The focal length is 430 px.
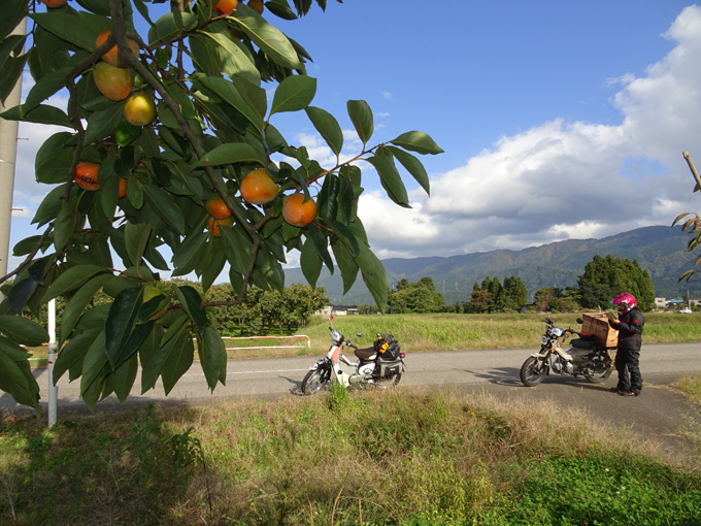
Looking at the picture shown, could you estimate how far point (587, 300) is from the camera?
153 feet

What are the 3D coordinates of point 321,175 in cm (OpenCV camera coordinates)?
(-6, -17, 86)

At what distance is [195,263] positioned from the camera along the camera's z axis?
115cm

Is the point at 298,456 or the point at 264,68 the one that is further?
the point at 298,456

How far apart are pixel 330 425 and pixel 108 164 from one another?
4.17 m

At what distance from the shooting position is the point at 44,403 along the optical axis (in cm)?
664

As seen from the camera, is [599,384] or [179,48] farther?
[599,384]

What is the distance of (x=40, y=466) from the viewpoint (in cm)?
390

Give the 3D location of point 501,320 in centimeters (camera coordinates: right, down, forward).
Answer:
(894, 339, 2562)

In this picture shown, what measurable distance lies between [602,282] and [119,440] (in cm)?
5482

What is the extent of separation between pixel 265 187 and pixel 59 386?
9.06 m

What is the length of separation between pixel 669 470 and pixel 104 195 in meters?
4.30

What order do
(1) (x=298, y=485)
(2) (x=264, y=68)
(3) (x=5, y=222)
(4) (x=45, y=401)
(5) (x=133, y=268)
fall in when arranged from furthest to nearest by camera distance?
(4) (x=45, y=401) > (1) (x=298, y=485) > (3) (x=5, y=222) > (2) (x=264, y=68) > (5) (x=133, y=268)

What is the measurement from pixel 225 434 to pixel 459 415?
2458 mm

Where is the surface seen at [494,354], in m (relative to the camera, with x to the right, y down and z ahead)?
(3.81, 2.42, 11.47)

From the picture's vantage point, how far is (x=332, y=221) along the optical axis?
0.81 meters

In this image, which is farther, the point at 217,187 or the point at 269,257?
the point at 269,257

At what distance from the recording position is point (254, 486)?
330cm

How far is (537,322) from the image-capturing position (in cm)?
2241

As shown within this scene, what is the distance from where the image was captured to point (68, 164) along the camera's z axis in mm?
1063

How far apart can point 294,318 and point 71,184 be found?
1780cm

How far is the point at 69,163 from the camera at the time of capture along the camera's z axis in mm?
1064

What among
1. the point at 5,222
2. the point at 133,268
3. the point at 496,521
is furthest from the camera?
the point at 496,521
